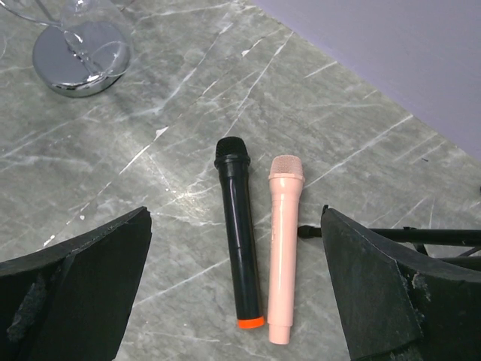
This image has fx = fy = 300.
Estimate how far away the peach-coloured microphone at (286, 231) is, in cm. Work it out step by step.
Actual size ≈ 23.2 cm
Endpoints: (285, 344), (287, 155)
Size in pixels = sqrt((287 - 285)^2 + (344 - 155)^2) = 189 px
Distance = focal length * actual size / size in pixels = 300 * 23.2 / 189 = 36.8 cm
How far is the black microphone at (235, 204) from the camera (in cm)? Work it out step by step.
Actual size ≈ 24.0 cm
Endpoints: (230, 137), (246, 328)
Size in pixels = sqrt((246 - 230)^2 + (328 - 137)^2) = 192 px
Distance = focal length * actual size / size in pixels = 300 * 24.0 / 192 = 37.5 cm
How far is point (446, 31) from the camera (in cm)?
35.6
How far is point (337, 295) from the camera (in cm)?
12.2
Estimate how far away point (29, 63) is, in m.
0.477
